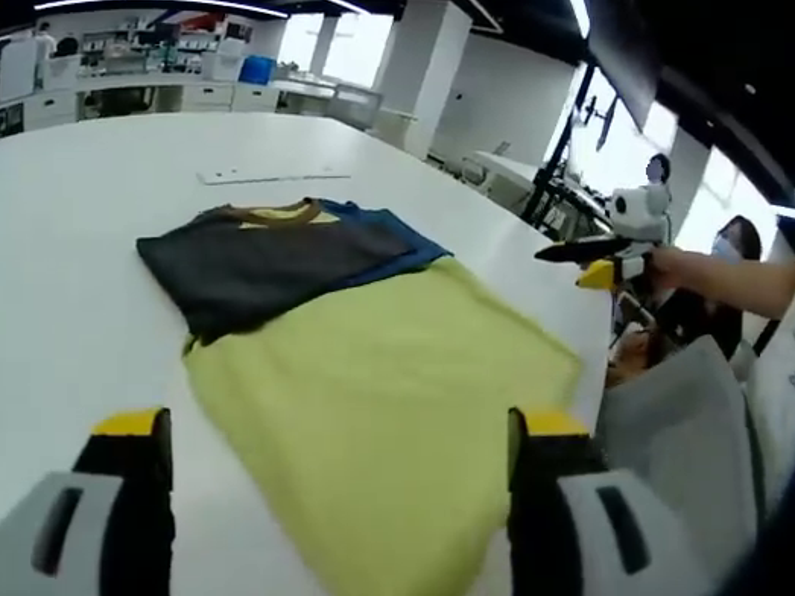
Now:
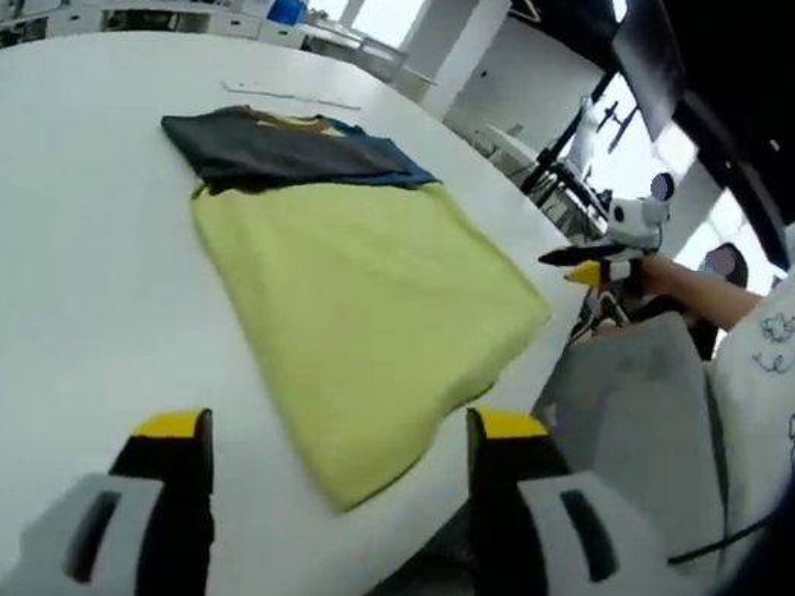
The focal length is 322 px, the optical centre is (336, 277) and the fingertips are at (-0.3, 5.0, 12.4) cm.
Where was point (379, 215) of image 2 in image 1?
[390, 317]
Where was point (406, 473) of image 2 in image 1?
out of view
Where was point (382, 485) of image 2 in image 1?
out of view
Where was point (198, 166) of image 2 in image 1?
[184, 308]
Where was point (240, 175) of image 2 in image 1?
[234, 315]
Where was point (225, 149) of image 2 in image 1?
[213, 282]
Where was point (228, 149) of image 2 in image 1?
[216, 281]
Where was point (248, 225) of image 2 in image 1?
[250, 376]
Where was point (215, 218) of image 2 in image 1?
[213, 376]
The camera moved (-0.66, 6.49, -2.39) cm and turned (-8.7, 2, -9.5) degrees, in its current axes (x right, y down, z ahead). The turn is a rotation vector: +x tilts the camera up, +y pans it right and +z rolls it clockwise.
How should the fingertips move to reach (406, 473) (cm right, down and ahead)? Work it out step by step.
Same point in image 1: out of view, so can't triangulate
Depth ≈ 15.9 cm
Right of the camera ≈ 4.1 cm
Down from the camera ≈ 11.5 cm
From the fingertips = (right, down, depth) - fingertips = (4.1, 11.5, 15.9) - (-0.3, 5.0, 12.4) = (4.4, 6.5, 3.5) cm
Is that point where the fingertips would close? no
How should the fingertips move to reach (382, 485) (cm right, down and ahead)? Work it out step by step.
Same point in image 1: out of view, so can't triangulate
Depth ≈ 14.6 cm
Right of the camera ≈ 2.5 cm
Down from the camera ≈ 11.3 cm
From the fingertips = (right, down, depth) - fingertips = (2.5, 11.3, 14.6) - (-0.3, 5.0, 12.4) = (2.8, 6.3, 2.2) cm
Is that point where the fingertips would close? no
